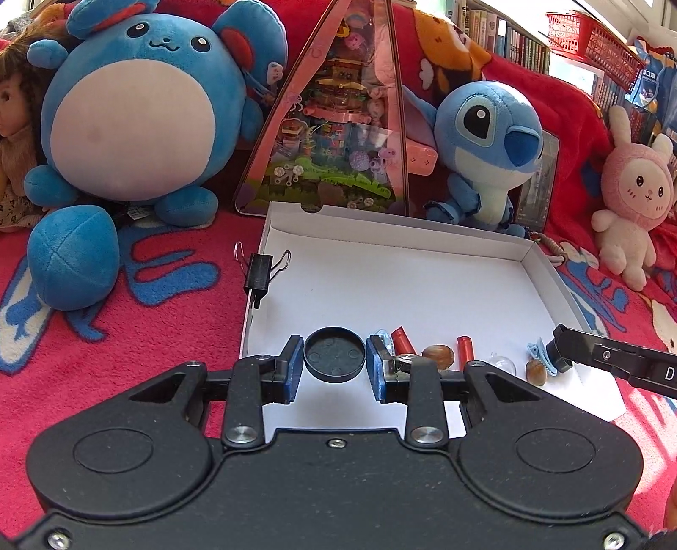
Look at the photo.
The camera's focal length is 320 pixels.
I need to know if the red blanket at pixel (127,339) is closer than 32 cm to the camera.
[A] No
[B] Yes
[B]
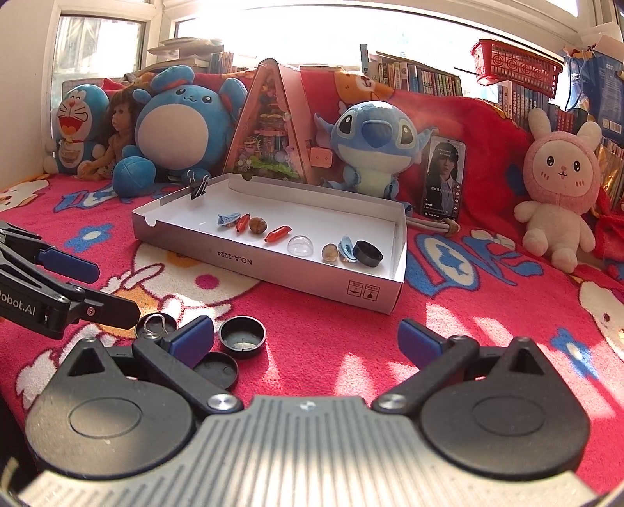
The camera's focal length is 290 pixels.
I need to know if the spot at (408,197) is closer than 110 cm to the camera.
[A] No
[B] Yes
[B]
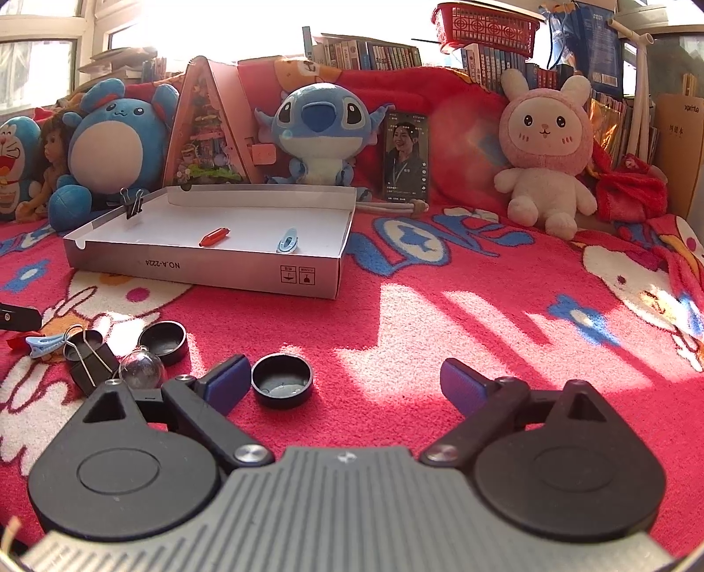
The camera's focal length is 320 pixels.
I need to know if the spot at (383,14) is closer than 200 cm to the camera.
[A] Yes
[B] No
[A]
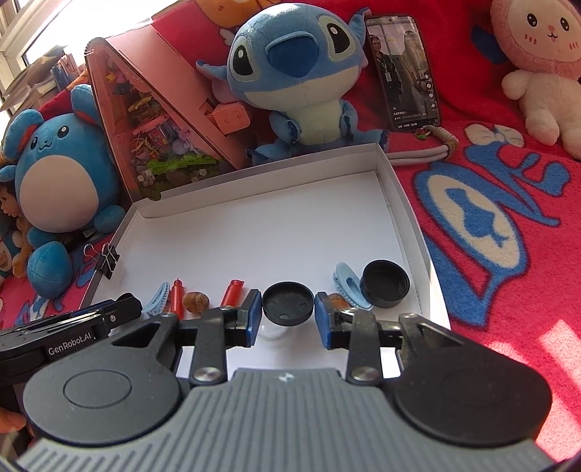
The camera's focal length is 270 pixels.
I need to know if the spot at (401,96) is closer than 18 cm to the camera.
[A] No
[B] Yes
[A]
